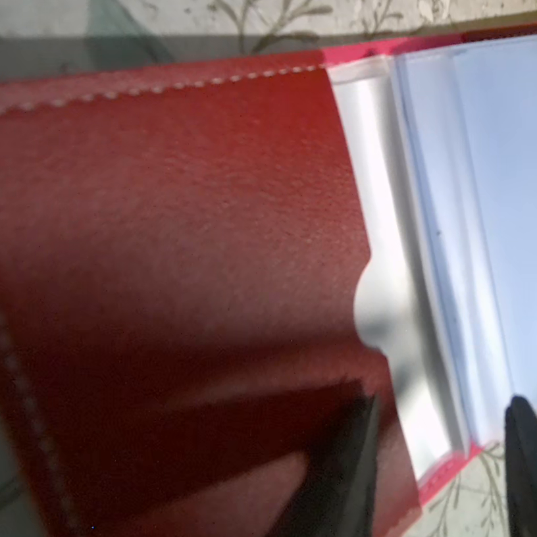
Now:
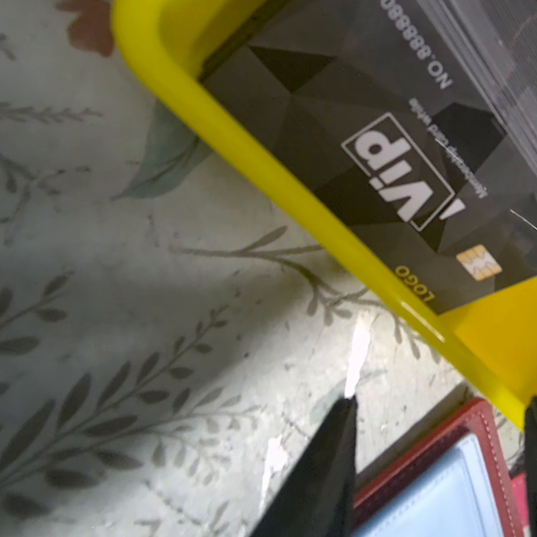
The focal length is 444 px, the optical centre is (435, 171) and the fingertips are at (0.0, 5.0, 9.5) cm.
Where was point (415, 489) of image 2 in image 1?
[523, 39]
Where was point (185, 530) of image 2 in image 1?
out of view
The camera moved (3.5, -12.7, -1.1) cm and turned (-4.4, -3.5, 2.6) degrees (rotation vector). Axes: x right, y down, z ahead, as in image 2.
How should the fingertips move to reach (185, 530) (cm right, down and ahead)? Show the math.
Match in image 1: out of view, so can't triangulate
Estimated depth ≈ 10.2 cm
Right of the camera ≈ -5.8 cm
Down from the camera ≈ 7.8 cm
From the fingertips = (right, down, depth) - fingertips = (-5.8, 7.8, 10.2) - (0.0, 5.0, 9.5) = (-5.8, 2.8, 0.7) cm
Between the fingers? no
